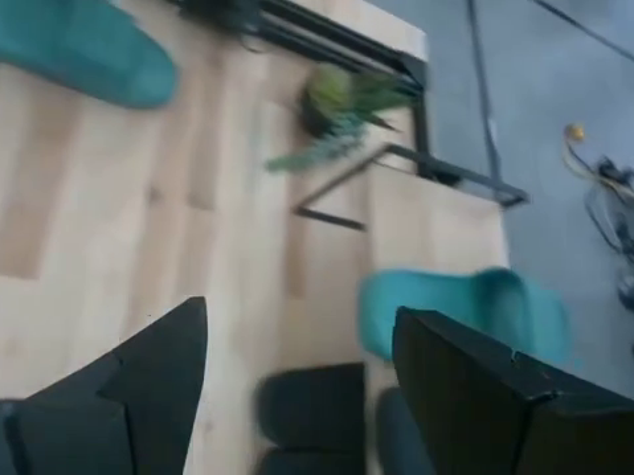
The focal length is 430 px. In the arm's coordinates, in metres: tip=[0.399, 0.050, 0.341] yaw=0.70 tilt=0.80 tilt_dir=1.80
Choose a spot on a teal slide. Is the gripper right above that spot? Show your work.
Teal slide: pixel (69, 39)
Going straight down, the gripper lands at: (112, 365)
Offset right in the image: about -0.086 m
Offset up in the image: about 0.317 m
Image right, in the arm's axes = (cos(yaw), sin(yaw)) = (cos(0.70), sin(0.70)) = (0.765, 0.644)
Image up, in the arm's axes = (-sin(yaw), cos(yaw)) = (-0.644, 0.765)
Move = offset right * image right + offset up * image up = -0.086 * (0.765, 0.644) + 0.317 * (-0.644, 0.765) = (-0.270, 0.187) m
Goal = tip + move = (0.399, 0.050) + (-0.270, 0.187) = (0.129, 0.237) m
Distance to move = sqrt((-0.270)^2 + 0.187^2) = 0.328 m
Lined up (within 0.02 m)? 0.328 >= 0.02, so no
